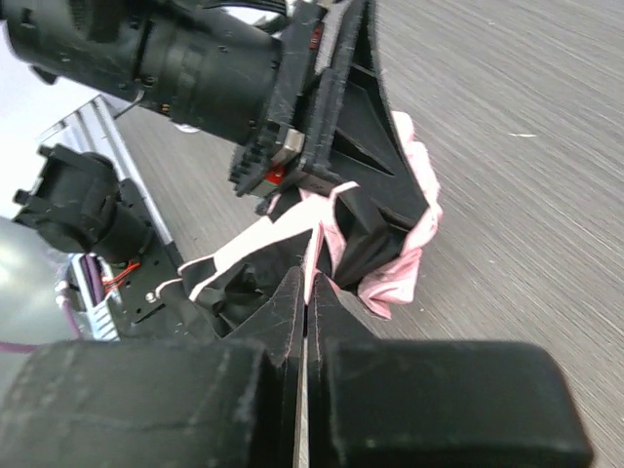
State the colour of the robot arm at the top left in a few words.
Mostly black
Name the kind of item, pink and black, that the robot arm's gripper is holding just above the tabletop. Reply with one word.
Cloth
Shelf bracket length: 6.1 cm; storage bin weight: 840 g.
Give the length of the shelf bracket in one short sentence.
The shelf bracket is 6.1 cm long.
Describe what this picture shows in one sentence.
A black robot arm grips a crumpled pink and black piece of fabric over a grey wood-grain surface, with the dark jaws of another gripper in the foreground.
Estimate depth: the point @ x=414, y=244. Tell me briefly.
19.4 cm.
